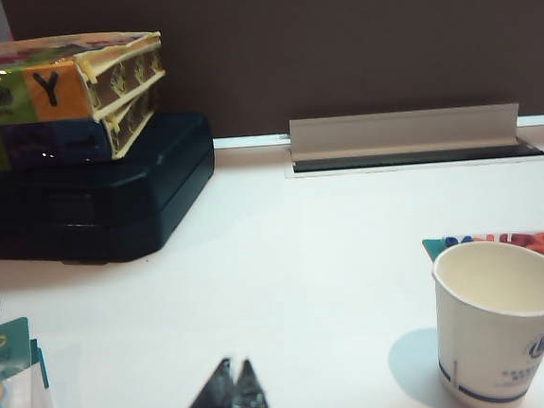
- Okay, the spot at pixel (486, 155) versus the spot at pixel (245, 265): which one's closer to the camera? Answer in a sentence.
- The spot at pixel (245, 265) is in front.
- Tell me the depth offset from the spot at pixel (482, 185) to the spot at pixel (489, 78). Tell me briefly.
- Roughly 14.6 centimeters.
- Distance from the spot at pixel (482, 185) to the spot at pixel (76, 120)? Tell me briefly.
- ~48.4 centimeters
